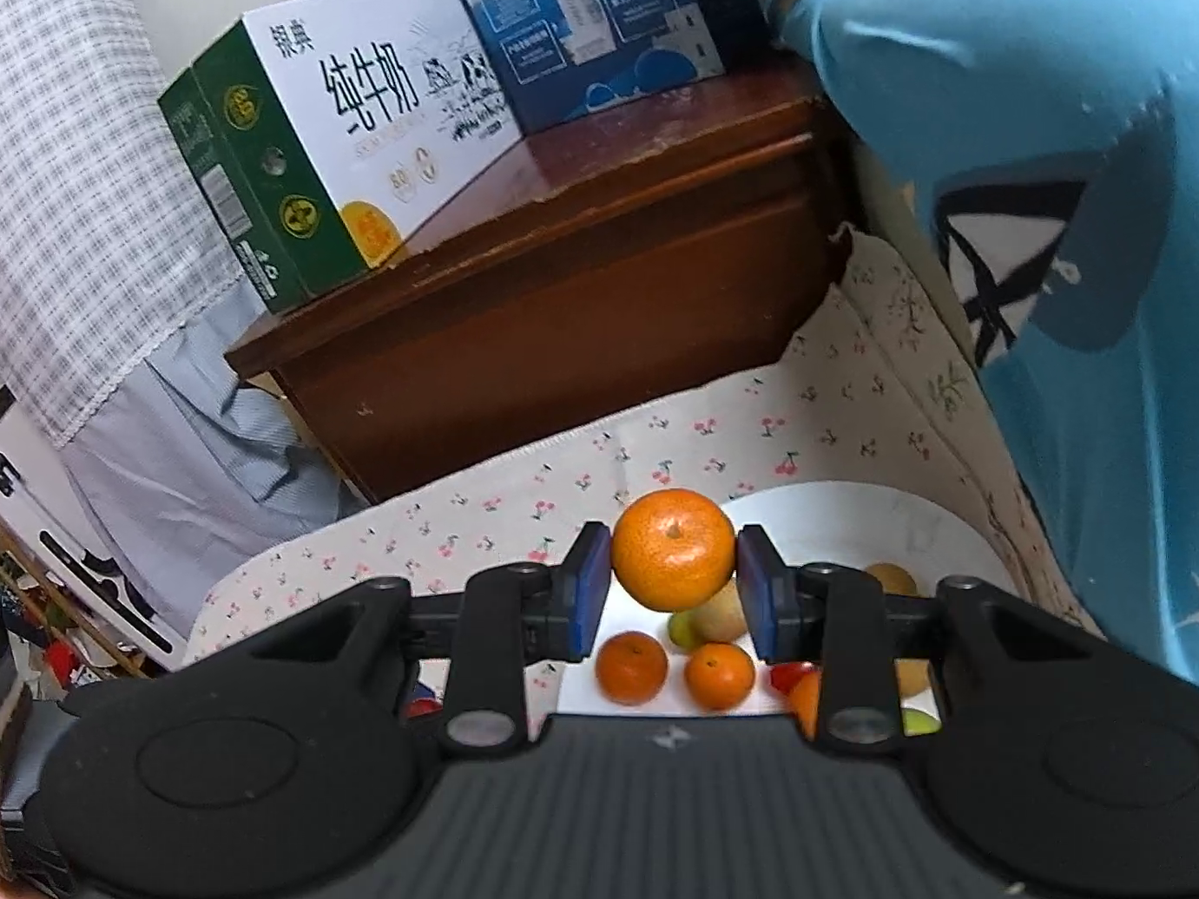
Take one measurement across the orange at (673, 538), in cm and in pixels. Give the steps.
True span ≈ 2.8 cm
Edge pixels: (673, 488), (673, 613)
Span in pixels = 613 - 488 = 125 px
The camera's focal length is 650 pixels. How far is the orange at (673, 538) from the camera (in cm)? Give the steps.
Depth = focal length · true span / span in pixels = 650 · 2.8 / 125 = 14.6 cm
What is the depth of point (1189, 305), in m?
0.09
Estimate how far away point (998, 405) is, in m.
0.17
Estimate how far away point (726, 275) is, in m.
0.40
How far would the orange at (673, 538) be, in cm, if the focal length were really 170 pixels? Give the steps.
Depth = focal length · true span / span in pixels = 170 · 2.8 / 125 = 3.8 cm
